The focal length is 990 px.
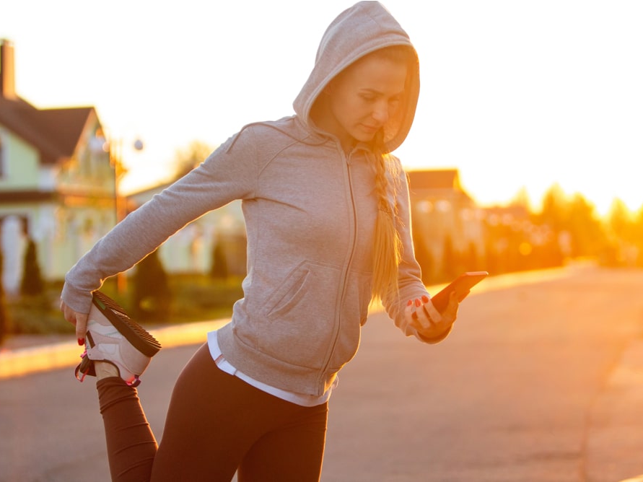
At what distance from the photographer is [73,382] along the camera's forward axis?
11.0 metres

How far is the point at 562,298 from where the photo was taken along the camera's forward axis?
32058 mm

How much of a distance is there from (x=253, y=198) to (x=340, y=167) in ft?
0.80

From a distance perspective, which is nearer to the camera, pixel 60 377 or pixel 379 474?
pixel 379 474

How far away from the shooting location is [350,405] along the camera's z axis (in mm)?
9209

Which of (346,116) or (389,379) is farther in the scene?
(389,379)

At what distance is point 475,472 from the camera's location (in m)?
6.08

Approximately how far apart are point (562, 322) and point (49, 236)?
74.0 ft

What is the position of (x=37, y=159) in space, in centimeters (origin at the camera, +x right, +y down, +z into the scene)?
(-1076, -311, 3756)

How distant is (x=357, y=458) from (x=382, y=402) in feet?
9.02

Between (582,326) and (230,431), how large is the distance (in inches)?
694

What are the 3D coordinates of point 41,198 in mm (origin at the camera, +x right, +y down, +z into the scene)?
(-10547, -1618, 37313)

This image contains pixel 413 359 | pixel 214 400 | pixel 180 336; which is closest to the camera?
pixel 214 400

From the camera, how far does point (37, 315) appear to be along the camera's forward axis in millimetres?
19378

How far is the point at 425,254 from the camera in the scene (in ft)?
148

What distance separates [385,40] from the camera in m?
2.52

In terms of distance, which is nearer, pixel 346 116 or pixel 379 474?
pixel 346 116

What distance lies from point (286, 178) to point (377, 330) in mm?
16618

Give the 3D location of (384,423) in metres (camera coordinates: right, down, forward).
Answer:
(0.52, 1.50, 8.13)

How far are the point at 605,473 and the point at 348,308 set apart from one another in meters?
4.03

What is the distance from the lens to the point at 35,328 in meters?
17.7

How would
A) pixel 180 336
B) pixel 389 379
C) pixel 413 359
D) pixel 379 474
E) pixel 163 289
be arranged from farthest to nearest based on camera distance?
pixel 163 289
pixel 180 336
pixel 413 359
pixel 389 379
pixel 379 474

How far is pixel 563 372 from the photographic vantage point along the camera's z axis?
11694 mm
